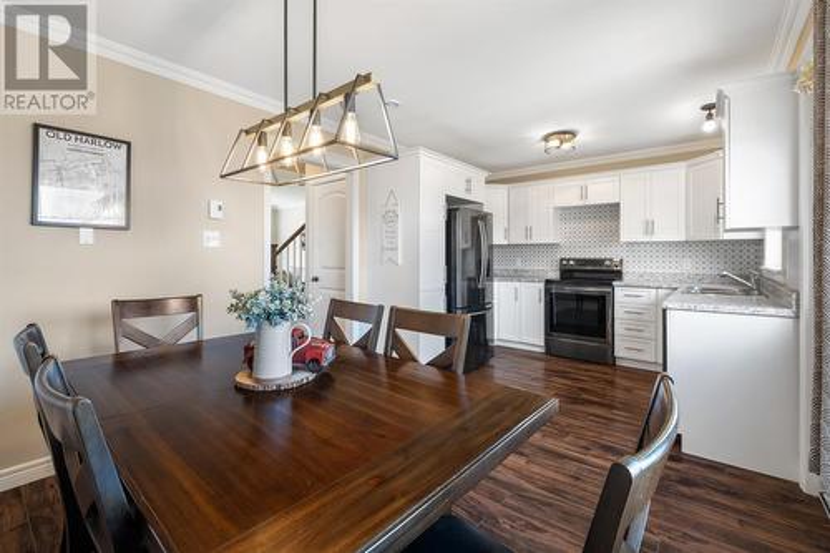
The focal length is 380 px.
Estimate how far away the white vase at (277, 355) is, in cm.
136.4
